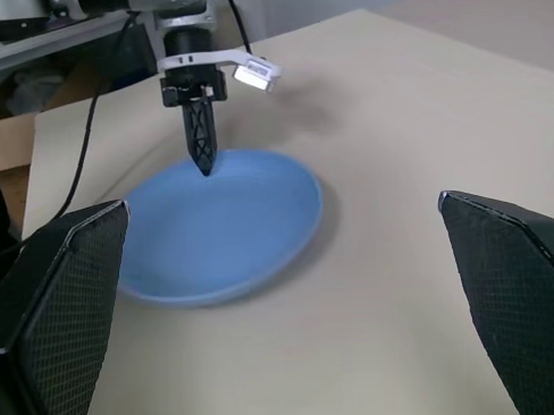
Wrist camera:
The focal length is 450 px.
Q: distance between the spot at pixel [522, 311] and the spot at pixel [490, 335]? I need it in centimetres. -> Roughly 1.2 centimetres.
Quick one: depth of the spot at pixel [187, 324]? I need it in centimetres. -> 31.0 centimetres or so.
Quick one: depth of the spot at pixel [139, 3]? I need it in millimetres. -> That's 357 millimetres.
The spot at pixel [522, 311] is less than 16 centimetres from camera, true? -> Yes
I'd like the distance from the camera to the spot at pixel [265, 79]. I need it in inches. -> I'd estimate 15.3 inches.
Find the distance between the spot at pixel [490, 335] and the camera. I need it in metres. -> I'd say 0.087 metres.
